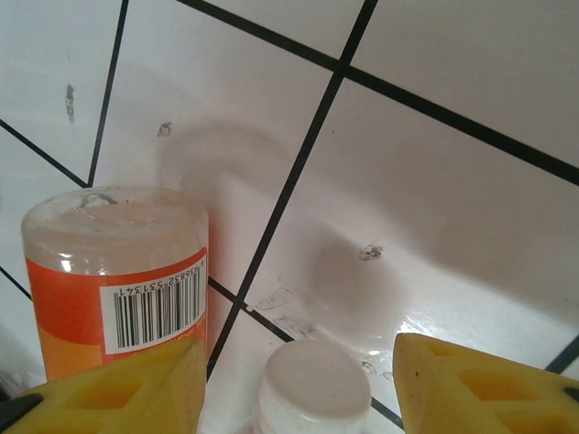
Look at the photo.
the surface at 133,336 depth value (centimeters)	11
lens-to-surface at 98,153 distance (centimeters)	18
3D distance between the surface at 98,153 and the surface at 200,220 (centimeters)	8
